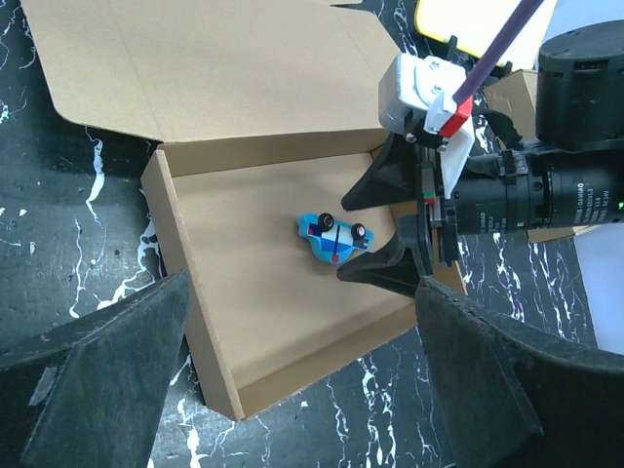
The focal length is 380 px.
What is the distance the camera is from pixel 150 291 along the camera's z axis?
123 millimetres

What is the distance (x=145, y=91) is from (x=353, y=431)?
0.331 metres

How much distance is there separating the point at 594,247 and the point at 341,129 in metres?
0.612

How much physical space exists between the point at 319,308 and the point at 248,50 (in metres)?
0.237

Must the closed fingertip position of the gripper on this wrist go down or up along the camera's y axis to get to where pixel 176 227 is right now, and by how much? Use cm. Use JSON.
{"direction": "up", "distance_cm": 2.5}

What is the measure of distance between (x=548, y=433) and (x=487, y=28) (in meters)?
0.639

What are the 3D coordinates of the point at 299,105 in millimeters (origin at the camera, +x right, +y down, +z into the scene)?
(-4, -112, 326)

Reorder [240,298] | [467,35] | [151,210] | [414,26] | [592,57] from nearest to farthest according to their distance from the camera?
[592,57], [151,210], [240,298], [414,26], [467,35]

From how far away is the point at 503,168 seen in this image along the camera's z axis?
239mm

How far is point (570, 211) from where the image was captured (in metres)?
0.234

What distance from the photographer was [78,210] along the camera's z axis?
267 millimetres

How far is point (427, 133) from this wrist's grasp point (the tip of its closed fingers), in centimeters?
11.1

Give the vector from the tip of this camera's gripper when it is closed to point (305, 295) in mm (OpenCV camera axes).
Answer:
(2, 35, 200)

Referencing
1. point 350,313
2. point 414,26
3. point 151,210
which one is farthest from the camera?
point 414,26

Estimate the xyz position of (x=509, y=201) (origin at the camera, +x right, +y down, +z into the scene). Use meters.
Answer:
(0.131, -0.023, 0.243)

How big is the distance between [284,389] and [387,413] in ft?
0.508

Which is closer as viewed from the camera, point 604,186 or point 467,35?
point 604,186

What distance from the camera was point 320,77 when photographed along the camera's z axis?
358 mm

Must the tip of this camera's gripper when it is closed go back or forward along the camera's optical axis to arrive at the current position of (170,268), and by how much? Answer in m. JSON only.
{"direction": "forward", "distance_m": 0.128}

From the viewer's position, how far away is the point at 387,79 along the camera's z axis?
218 millimetres

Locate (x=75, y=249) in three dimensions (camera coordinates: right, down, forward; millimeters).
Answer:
(-158, 9, 261)

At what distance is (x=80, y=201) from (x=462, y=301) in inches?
10.31

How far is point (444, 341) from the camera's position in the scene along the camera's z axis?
11.7 centimetres

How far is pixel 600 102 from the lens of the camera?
0.664 feet

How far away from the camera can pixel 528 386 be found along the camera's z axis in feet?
0.239

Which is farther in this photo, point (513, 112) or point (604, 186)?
point (513, 112)
